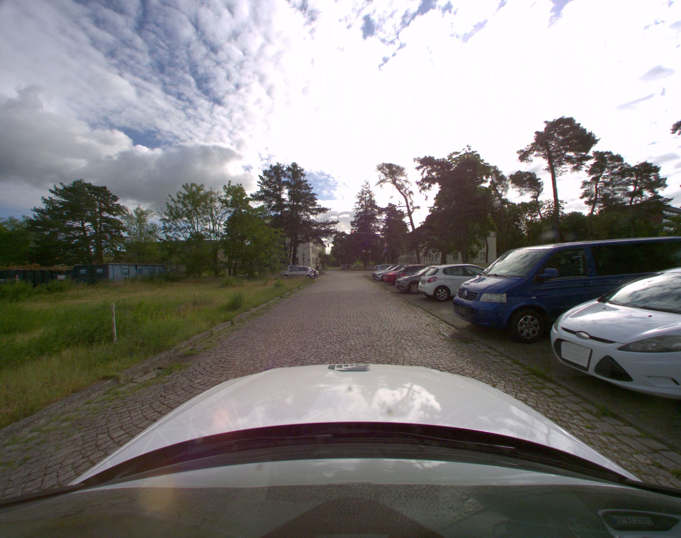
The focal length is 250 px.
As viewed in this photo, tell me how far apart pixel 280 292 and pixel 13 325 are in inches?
353

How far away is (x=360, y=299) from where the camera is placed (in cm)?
1098

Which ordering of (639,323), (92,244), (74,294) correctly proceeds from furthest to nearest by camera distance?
(92,244), (74,294), (639,323)

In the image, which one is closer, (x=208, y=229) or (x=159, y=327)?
(x=159, y=327)

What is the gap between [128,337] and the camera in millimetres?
4996

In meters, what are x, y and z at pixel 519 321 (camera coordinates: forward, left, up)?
(4.97, -3.39, -1.04)

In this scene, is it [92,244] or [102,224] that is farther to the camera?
[102,224]

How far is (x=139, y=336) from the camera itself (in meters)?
5.12

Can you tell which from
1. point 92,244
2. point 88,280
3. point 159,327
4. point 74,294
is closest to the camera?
point 159,327

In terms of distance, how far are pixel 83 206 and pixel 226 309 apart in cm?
5998

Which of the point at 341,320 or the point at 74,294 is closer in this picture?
the point at 341,320

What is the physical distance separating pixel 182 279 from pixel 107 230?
126 ft

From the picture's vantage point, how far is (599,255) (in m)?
5.10

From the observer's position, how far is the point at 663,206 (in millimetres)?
39111

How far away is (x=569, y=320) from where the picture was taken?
3.58 metres

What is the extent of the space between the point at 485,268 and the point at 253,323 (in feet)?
20.9

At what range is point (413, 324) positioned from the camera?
651cm

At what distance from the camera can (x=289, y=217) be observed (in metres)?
51.9

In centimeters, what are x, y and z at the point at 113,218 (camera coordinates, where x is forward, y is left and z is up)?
(4716, 4286, 890)

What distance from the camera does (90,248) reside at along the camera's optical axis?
50.4 meters

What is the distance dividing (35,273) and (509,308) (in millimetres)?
32517

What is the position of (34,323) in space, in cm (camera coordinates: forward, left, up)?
(655, 799, -142)

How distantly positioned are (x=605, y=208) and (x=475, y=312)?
64.9 m
